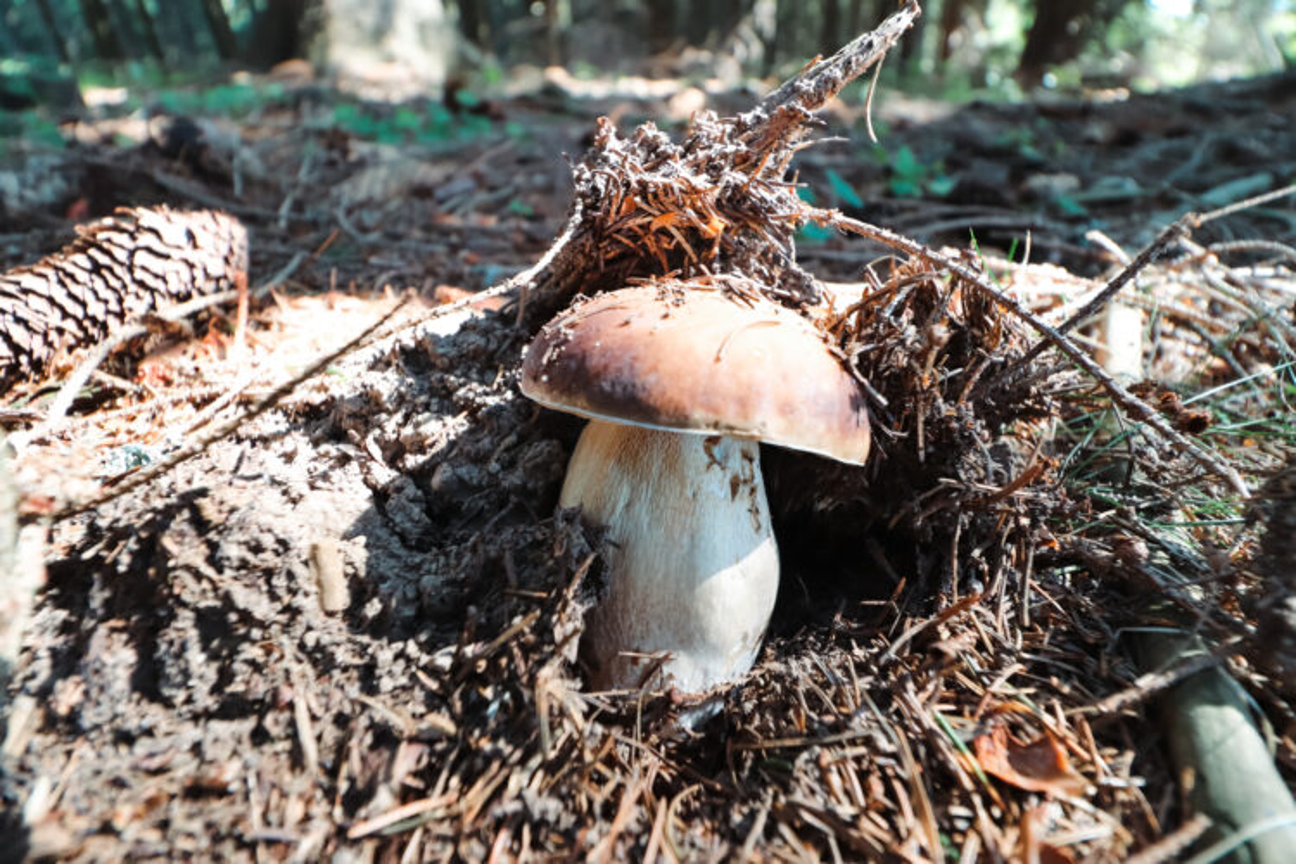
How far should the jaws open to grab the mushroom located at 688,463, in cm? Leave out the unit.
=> 8.5
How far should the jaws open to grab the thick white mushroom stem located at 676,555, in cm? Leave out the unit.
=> 4.9
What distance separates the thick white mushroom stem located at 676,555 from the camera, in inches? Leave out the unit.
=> 9.4
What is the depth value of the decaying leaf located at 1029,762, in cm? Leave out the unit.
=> 20.6
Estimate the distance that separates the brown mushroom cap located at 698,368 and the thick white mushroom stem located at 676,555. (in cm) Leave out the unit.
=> 6.3
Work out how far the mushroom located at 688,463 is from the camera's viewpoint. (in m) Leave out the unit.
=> 0.245
